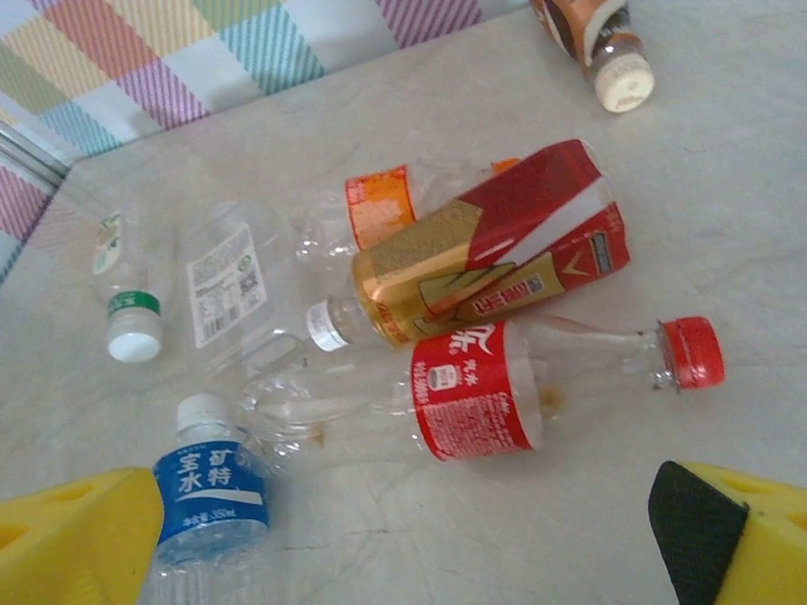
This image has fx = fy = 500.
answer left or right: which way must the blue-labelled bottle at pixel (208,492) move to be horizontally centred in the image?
right
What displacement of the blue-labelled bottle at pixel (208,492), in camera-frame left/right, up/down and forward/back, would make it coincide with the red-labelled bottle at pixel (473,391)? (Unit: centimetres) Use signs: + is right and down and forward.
(13.2, -6.1, -4.3)
